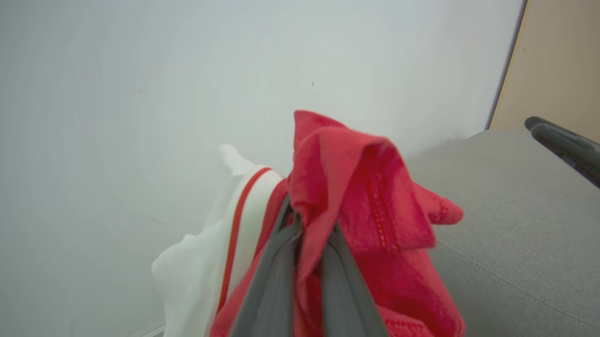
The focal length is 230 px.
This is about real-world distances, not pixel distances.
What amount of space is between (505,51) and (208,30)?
62.66 inches

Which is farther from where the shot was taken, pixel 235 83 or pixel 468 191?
pixel 468 191

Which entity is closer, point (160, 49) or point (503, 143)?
point (160, 49)

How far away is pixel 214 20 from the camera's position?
15.57 inches

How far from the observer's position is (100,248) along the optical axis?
41.4 cm

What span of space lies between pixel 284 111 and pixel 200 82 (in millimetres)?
194

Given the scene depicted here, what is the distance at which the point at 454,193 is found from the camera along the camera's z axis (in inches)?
21.21

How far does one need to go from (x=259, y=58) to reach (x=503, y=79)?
1.642 meters

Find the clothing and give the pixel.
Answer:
(365, 197)

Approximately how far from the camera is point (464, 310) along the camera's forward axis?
401 millimetres

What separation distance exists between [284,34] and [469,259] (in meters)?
0.575

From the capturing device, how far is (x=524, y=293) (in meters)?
0.347

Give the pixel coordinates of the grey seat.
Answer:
(515, 225)

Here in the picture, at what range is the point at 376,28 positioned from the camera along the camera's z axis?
613mm

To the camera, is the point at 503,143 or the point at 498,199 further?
the point at 503,143

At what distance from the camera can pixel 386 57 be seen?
2.224ft

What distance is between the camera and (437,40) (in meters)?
0.790

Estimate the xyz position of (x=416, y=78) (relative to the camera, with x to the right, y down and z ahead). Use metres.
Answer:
(0.420, -0.357, 0.808)

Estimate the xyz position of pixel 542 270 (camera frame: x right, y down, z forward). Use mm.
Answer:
(404, 155, 356)
